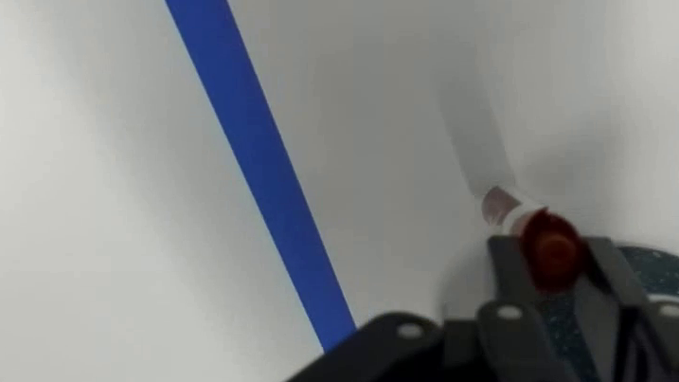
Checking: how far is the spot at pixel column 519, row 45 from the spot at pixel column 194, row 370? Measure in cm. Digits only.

27.1

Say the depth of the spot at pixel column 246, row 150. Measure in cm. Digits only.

28.9

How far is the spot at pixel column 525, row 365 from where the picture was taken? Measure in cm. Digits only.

10.1

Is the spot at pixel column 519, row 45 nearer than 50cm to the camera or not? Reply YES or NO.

YES

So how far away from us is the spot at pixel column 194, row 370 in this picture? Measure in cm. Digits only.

40.4

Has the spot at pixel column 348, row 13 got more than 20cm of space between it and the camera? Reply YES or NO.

YES

